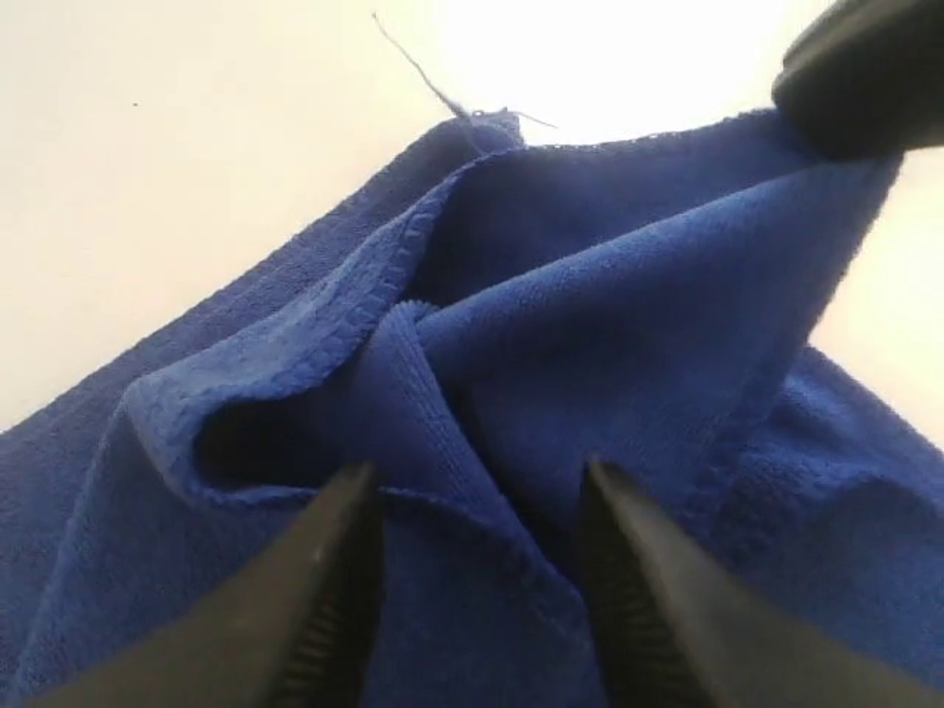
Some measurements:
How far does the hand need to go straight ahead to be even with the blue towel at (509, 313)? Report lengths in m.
In the gripper's forward direction, the gap from the tips to the blue towel at (509, 313) measures 0.040 m.
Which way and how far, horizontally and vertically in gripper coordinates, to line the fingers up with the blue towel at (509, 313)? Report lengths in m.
The in-plane displacement from the gripper axis to the blue towel at (509, 313) amounts to 0.007 m right and 0.021 m up.
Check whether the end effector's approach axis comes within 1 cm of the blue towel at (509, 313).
Nope.
